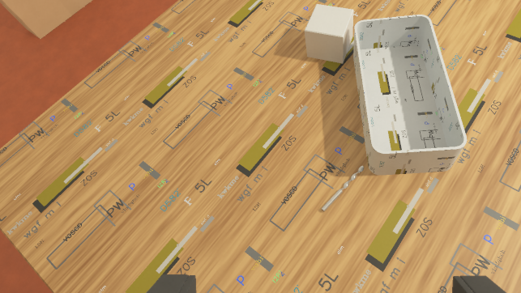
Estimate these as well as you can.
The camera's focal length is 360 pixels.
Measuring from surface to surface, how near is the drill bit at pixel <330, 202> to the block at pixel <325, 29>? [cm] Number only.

14.9

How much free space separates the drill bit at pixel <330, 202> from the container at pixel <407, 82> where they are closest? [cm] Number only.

0.5

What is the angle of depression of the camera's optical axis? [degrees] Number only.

60

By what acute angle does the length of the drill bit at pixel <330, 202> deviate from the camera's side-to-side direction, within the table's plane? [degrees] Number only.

43

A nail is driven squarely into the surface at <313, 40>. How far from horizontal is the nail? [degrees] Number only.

0

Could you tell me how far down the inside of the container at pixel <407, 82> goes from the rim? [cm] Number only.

4.9

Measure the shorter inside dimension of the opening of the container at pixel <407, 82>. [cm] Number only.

8.5

